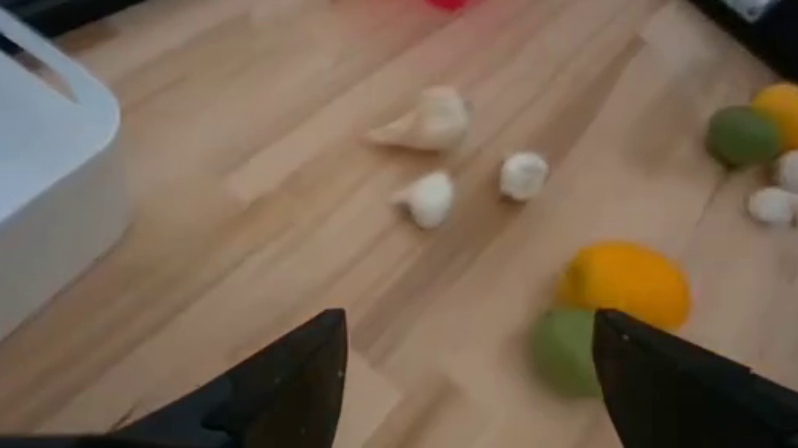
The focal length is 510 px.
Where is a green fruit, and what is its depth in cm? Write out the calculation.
Pixel: (563, 329)
Edges: (560, 308), (567, 396)
Span in the image = sqrt((567 - 560)^2 + (396 - 308)^2) = 88 px
True span ≈ 4.9 cm
Depth = focal length * true span / span in the image = 510 * 4.9 / 88 = 28.4 cm
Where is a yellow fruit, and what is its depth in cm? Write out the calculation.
Pixel: (619, 275)
Edges: (568, 266), (689, 295)
Span in the image = sqrt((689 - 568)^2 + (295 - 266)^2) = 124 px
True span ≈ 7.2 cm
Depth = focal length * true span / span in the image = 510 * 7.2 / 124 = 29.6 cm
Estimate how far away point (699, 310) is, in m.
0.364
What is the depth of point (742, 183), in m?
0.442
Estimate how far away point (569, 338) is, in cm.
27.5
